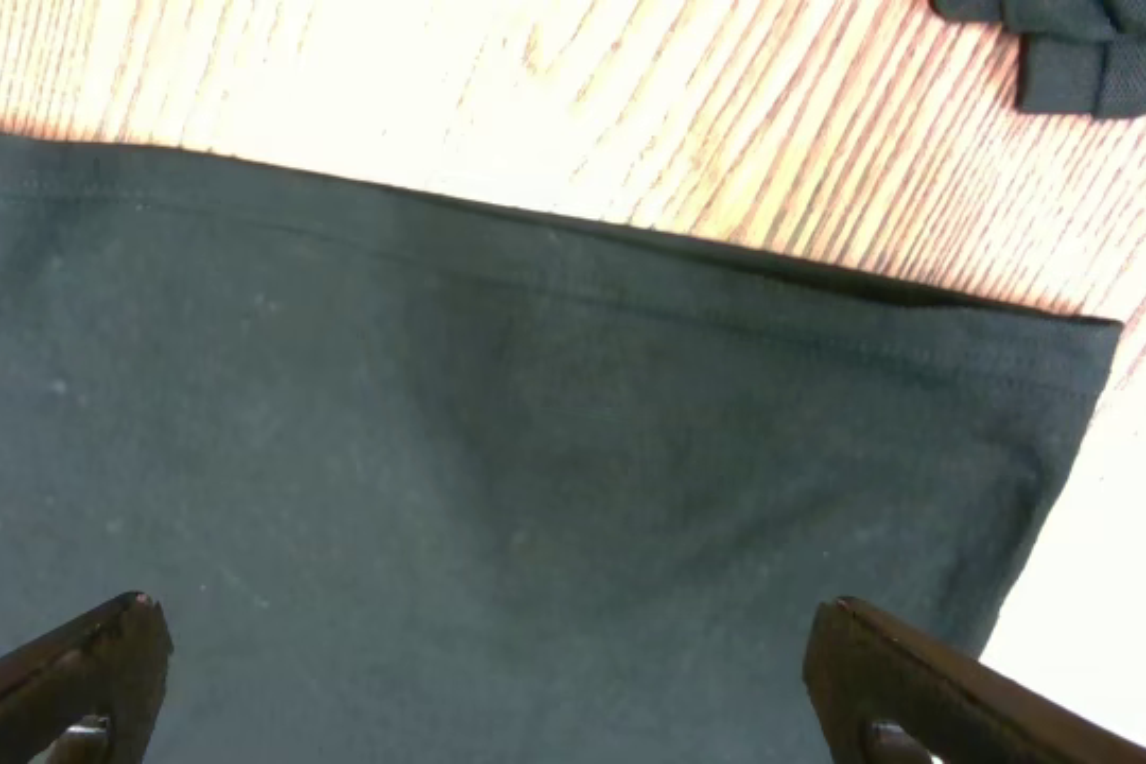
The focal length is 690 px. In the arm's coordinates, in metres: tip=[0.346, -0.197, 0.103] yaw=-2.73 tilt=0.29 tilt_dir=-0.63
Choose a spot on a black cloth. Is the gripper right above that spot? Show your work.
Black cloth: pixel (489, 455)
Spot straight below the gripper: (545, 433)
Gap right in the picture ≈ -0.017 m
Gap up in the picture ≈ -0.007 m
Picture right, in the arm's axes = (cos(yaw), sin(yaw)) = (cos(-2.73), sin(-2.73)) = (-0.916, -0.400)
Picture up, in the arm's axes = (-sin(yaw), cos(yaw)) = (0.400, -0.916)
Move = gap right × picture right + gap up × picture up = -0.017 × (-0.916, -0.400) + (-0.007) × (0.400, -0.916) = (0.013, 0.013) m
New position = tip + move = (0.346, -0.197) + (0.013, 0.013) = (0.359, -0.184) m
Distance to move = √(0.013² + 0.013²) = 0.018 m
Lined up (within 0.02 m)? 0.018 < 0.02, so yes
